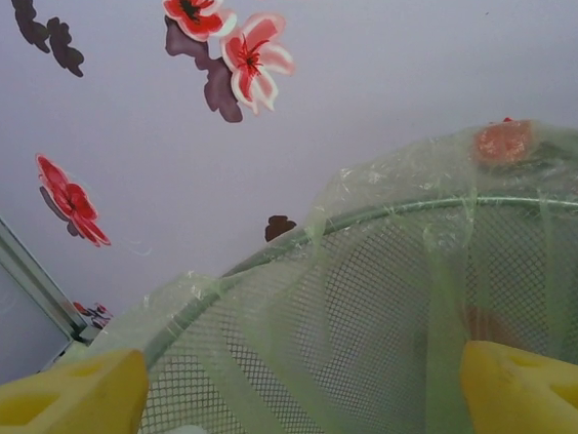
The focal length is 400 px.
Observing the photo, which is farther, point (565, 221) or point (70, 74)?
point (70, 74)

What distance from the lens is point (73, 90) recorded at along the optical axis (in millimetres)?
321

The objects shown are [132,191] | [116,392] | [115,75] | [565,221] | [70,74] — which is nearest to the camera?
[116,392]

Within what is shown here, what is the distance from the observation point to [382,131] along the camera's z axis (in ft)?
0.741

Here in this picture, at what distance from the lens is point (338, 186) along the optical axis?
0.212m

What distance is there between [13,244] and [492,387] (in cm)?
64.9

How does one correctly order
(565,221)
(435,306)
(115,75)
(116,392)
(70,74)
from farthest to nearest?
(70,74) > (115,75) > (435,306) > (565,221) > (116,392)

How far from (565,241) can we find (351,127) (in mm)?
123

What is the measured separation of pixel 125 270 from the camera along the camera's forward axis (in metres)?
0.478

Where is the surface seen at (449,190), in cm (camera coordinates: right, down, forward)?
(8.0, -1.3, 19.7)

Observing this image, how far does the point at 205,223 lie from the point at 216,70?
14.3cm

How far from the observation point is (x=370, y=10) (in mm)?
190

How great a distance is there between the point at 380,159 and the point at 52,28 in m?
0.256

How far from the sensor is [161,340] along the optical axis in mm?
171

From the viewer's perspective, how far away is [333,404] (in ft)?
0.830

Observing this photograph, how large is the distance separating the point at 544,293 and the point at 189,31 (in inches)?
9.76

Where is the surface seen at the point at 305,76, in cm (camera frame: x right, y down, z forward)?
(1.0, -8.0, 22.6)

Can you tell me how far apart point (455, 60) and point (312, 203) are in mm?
132

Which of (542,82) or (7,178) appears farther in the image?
(7,178)

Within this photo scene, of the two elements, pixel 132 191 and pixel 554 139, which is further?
pixel 132 191

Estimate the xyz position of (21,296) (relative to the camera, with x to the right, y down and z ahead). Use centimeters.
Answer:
(-40.1, 11.8, 59.9)

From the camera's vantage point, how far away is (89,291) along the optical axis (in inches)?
22.47

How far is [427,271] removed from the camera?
21.6 centimetres
